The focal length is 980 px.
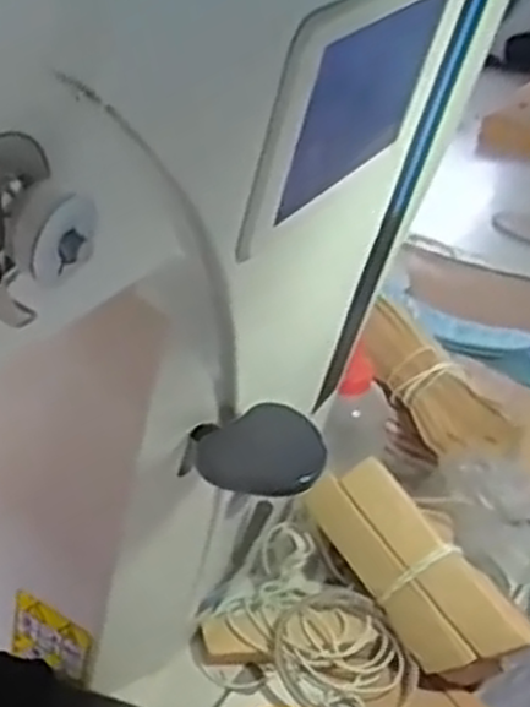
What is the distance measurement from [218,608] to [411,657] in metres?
0.119

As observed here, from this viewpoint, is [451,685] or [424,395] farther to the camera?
[424,395]

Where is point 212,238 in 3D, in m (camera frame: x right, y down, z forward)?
(-0.017, -0.035, 0.325)

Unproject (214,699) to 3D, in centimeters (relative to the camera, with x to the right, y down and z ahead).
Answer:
(-2.8, 19.7, 53.7)

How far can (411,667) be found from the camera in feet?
1.821

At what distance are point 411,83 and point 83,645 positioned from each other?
0.987 ft

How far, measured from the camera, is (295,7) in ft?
0.974

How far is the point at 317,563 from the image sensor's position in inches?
24.01

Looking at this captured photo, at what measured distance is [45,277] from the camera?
0.737 feet

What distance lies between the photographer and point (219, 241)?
1.085 ft

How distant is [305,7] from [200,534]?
10.45 inches

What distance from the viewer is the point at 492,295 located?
1001mm

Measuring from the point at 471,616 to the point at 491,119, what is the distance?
0.934 m

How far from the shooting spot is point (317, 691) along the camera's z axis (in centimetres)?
54.4

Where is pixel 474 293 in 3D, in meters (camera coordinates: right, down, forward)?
(0.203, -0.053, 1.008)

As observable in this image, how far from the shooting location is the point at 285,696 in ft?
1.779

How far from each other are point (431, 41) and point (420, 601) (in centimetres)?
29.6

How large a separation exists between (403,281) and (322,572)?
1.131ft

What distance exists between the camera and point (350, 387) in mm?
636

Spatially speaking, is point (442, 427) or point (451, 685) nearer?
point (451, 685)
